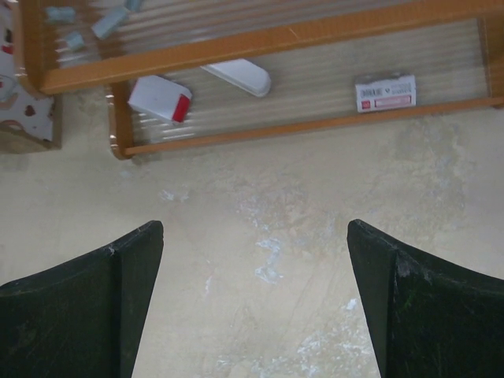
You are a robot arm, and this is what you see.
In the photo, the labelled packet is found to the right of the gripper.
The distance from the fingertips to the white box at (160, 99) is 32.7 cm.
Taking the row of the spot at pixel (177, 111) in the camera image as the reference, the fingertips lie below it.
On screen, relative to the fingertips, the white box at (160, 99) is higher.
